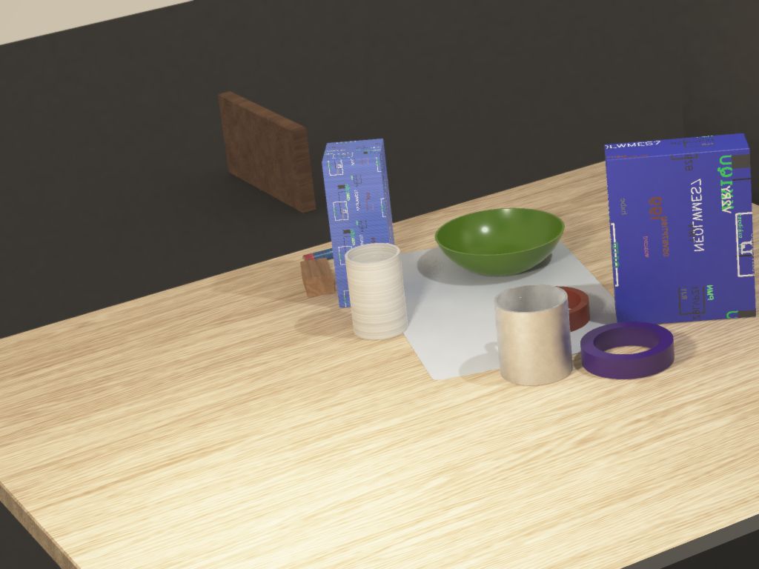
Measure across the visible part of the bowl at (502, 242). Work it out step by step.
Actual span ~ 16.3 cm
Opposite edges: (436, 242), (558, 242)
Span in the image = 558 - 436 = 122 px
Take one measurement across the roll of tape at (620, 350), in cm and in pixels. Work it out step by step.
Actual span ~ 10.4 cm
Opposite edges: (581, 350), (674, 350)
Span in the image = 674 - 581 = 93 px
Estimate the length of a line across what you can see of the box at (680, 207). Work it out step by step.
Actual span ~ 21.7 cm
Opposite edges: (676, 139), (688, 321)
Span in the image = sqrt((688 - 676)**2 + (321 - 139)**2) = 182 px
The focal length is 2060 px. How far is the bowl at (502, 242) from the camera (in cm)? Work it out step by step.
Depth = focal length * actual span / span in the image = 2060 * 16.3 / 122 = 275.2 cm
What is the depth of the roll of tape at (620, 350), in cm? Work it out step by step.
Depth = focal length * actual span / span in the image = 2060 * 10.4 / 93 = 230.4 cm
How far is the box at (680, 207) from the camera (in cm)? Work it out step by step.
Depth = focal length * actual span / span in the image = 2060 * 21.7 / 182 = 245.6 cm
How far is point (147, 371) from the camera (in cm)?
245.9
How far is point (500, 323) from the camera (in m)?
2.303
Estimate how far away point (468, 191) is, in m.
5.072
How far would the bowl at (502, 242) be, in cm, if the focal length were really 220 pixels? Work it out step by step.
Depth = focal length * actual span / span in the image = 220 * 16.3 / 122 = 29.4 cm
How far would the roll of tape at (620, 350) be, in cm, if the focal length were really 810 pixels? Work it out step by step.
Depth = focal length * actual span / span in the image = 810 * 10.4 / 93 = 90.6 cm
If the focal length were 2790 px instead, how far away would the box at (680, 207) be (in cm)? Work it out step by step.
Depth = focal length * actual span / span in the image = 2790 * 21.7 / 182 = 332.7 cm
